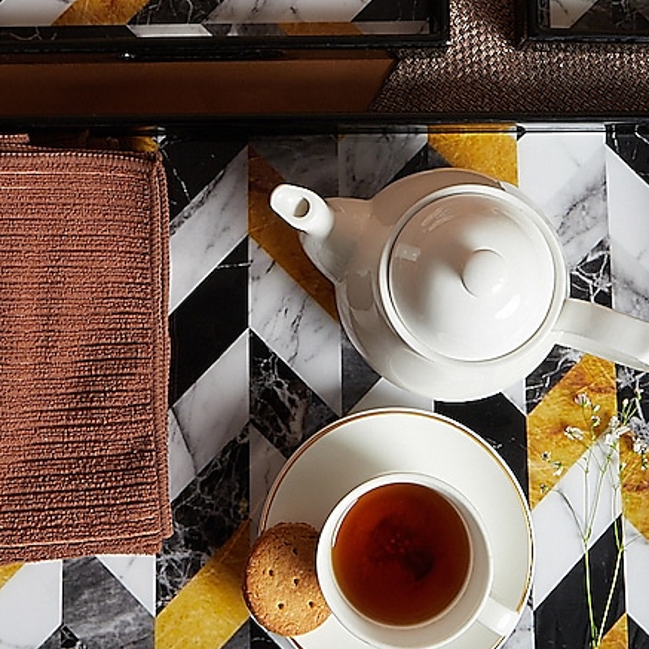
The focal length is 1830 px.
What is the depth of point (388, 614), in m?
0.93
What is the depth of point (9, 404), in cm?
94.6
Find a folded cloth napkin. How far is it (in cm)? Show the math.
Pixel: (48, 354)
Edges: (45, 557), (51, 149)
Apparent span = √((51 − 45)² + (557 − 149)²) = 408 px
Real span ≈ 21.2 cm
Distance = focal length × real span ÷ apparent span = 1830 × 21.2 ÷ 408 = 95.1 cm
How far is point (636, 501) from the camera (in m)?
1.00
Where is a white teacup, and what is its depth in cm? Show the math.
Pixel: (409, 565)
Edges: (331, 510), (507, 633)
Apparent span = √((507 − 331)² + (633 − 510)²) = 215 px
Real span ≈ 11.0 cm
Distance = focal length × real span ÷ apparent span = 1830 × 11.0 ÷ 215 = 93.6 cm
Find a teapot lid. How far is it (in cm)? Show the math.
Pixel: (471, 274)
Edges: (401, 330), (541, 219)
Apparent span = √((541 − 401)² + (330 − 219)²) = 179 px
Real span ≈ 8.5 cm
Distance = focal length × real span ÷ apparent span = 1830 × 8.5 ÷ 179 = 86.9 cm
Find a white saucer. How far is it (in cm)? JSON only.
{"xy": [426, 458], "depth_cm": 96.0}
